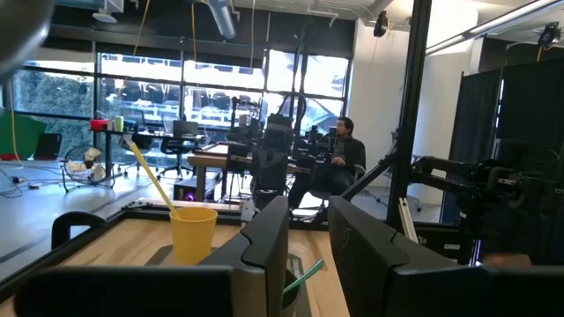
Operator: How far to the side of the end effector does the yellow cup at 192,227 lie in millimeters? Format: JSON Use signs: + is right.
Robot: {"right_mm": -165}
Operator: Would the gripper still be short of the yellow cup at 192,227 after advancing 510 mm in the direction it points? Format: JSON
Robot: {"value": false}
